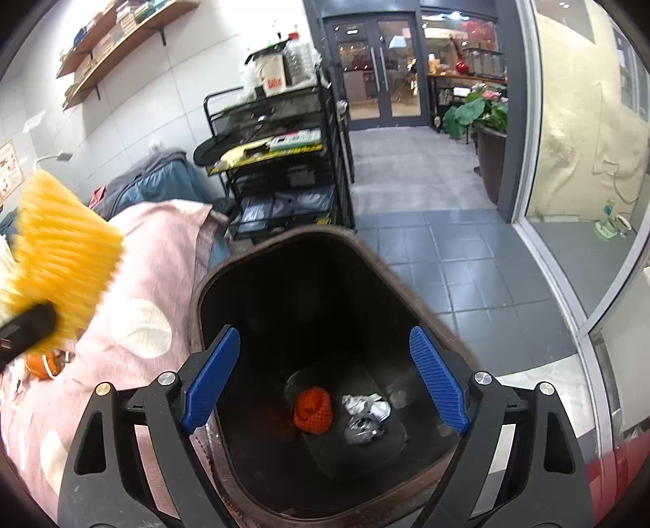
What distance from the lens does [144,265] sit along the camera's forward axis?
24.6 centimetres

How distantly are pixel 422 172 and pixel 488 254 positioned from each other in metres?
1.36

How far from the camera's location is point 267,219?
74.5 centimetres

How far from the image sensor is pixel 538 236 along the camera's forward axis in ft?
3.16

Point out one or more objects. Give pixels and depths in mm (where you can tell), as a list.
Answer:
- orange foam net (313, 410)
- potted plant (484, 122): 1376 mm

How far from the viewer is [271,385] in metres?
0.42

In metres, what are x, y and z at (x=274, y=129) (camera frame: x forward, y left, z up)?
(0.672, 0.157, 0.404)

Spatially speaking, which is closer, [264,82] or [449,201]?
[264,82]

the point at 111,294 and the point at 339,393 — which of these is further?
the point at 339,393

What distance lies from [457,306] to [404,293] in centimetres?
85.1

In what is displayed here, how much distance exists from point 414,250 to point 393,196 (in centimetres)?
81.5

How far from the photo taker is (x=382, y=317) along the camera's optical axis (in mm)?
283

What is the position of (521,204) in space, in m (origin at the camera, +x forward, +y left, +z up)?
(1.082, -1.118, 0.336)

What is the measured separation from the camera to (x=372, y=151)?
9.299 feet

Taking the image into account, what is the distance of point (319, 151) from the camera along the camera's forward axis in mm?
557

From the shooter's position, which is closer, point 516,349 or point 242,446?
point 242,446

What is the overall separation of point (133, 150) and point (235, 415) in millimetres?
1738

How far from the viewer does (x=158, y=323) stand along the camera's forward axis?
20.7 cm
